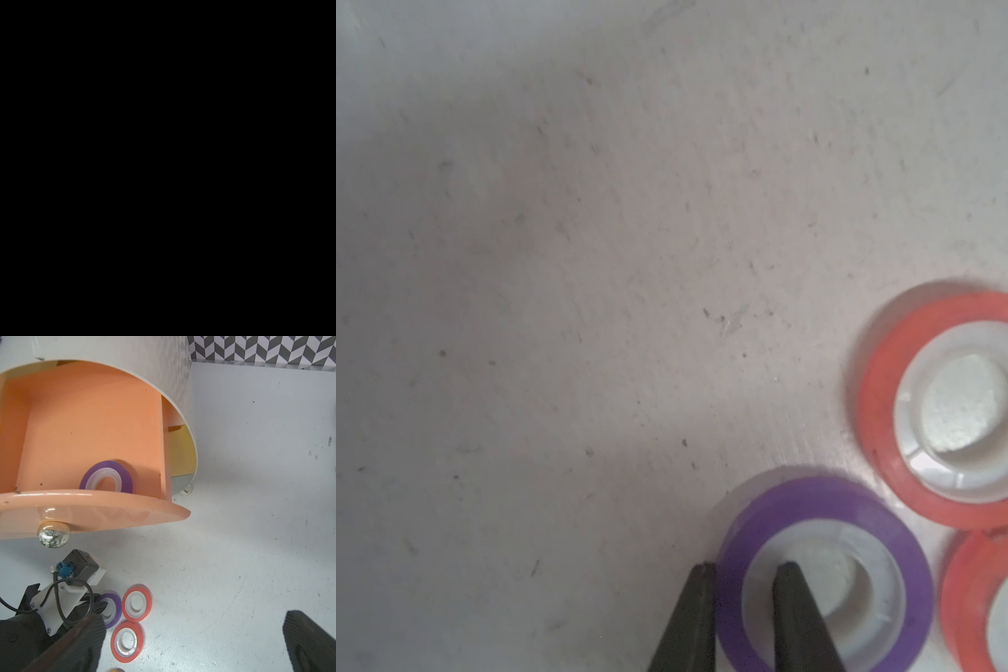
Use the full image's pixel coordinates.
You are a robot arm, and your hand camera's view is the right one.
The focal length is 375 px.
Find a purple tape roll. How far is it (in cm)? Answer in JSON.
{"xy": [820, 501], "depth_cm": 8.7}
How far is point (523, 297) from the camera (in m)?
0.091
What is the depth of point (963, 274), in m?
0.088
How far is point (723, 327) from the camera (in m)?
0.091
